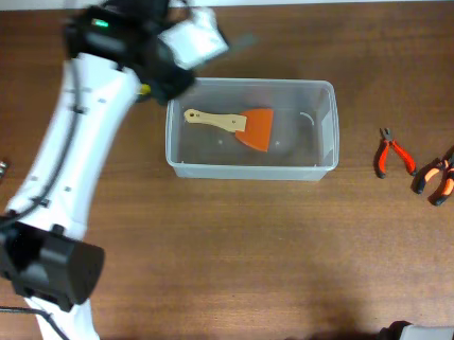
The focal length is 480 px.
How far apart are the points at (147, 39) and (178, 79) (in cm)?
16.0
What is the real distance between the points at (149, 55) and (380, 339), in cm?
53.9
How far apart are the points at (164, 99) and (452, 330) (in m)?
0.46
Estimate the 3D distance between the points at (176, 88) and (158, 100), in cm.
3.0
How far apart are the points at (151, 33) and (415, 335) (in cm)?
52.1
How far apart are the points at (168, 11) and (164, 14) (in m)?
0.009
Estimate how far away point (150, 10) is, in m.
0.55
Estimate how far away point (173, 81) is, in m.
0.67
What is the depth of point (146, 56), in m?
0.52
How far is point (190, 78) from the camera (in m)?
0.67
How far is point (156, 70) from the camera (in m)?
0.61
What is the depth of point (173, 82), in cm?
67.0
